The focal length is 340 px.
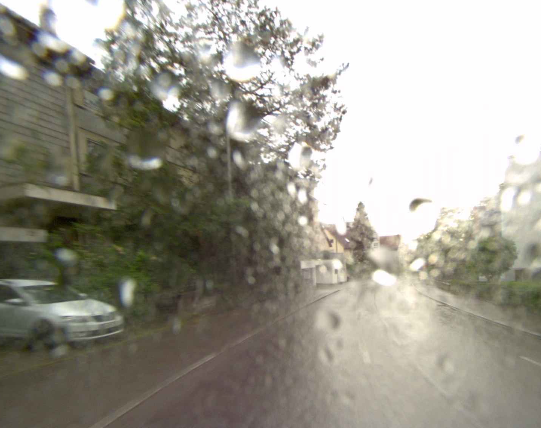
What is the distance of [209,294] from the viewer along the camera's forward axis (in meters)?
13.0

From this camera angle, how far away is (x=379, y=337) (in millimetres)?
8816

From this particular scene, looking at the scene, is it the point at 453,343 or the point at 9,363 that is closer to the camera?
the point at 9,363

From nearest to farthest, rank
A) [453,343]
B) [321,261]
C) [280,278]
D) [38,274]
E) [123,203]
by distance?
[453,343] → [38,274] → [123,203] → [280,278] → [321,261]

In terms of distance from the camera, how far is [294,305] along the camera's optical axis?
17984 millimetres

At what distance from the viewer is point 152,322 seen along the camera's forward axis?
11.2m

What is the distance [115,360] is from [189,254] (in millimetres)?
8522

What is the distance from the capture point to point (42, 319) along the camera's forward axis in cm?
753

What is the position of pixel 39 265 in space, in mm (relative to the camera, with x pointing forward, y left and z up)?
(10740, 6841, -1610)

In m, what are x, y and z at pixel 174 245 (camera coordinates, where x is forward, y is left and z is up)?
(15.26, 4.10, -1.43)

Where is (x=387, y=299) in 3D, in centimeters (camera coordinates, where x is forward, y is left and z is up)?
(2101, -762, -545)

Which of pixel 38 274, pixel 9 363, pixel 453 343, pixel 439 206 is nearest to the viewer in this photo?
pixel 9 363

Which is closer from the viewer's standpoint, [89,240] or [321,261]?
[89,240]

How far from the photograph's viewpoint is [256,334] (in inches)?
384

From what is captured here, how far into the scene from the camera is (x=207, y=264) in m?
15.1

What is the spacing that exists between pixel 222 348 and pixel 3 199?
8438 mm

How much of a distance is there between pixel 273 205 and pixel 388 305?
835 centimetres

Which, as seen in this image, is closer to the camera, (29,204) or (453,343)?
(453,343)

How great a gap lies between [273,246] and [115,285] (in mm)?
6946

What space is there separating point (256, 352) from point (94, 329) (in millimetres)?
3662

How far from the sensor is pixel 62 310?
26.4 ft

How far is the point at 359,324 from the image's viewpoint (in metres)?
11.4

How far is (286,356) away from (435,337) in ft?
14.6
